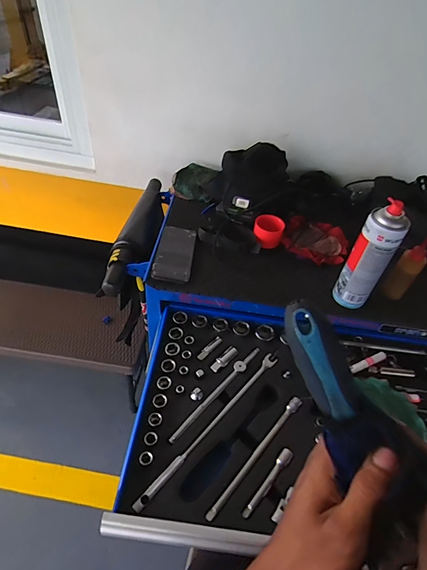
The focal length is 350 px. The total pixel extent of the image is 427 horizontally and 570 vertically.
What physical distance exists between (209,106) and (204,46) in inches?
5.86

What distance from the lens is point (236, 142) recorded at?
1.074 metres

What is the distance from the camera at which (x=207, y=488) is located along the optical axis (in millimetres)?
539

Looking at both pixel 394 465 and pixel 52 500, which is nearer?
pixel 394 465

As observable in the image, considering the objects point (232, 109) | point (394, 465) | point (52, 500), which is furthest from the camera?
point (52, 500)

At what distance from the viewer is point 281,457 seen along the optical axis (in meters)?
0.574

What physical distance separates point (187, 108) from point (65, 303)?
905 mm

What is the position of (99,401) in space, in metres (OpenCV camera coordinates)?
(-0.533, 0.545, 1.656)

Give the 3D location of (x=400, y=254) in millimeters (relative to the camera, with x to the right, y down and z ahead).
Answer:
(358, -59, 676)

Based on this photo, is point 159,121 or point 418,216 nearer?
point 418,216

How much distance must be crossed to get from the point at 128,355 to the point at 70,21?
0.957m

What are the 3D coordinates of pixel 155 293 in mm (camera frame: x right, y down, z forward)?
(-118, 16, 713)

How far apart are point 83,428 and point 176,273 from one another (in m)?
1.240

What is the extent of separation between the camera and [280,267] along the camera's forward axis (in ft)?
2.684

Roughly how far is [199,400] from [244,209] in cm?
43.9

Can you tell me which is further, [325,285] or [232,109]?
[232,109]

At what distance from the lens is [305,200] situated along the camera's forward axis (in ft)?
2.957

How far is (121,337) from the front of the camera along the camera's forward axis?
1.009 meters

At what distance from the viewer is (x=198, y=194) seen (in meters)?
0.924

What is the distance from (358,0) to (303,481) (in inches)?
35.72

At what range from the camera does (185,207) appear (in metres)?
0.857

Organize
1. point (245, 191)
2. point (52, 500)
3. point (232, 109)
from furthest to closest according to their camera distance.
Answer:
point (52, 500) → point (232, 109) → point (245, 191)

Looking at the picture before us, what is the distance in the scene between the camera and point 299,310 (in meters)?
0.253
